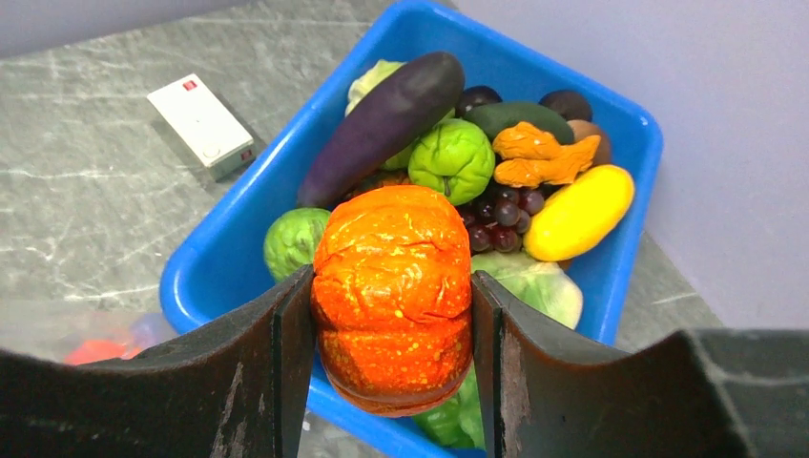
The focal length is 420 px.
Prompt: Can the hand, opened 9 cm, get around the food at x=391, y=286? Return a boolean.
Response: True

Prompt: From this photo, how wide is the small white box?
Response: Roughly 5.6 cm

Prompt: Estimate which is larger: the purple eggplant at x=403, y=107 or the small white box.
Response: The purple eggplant

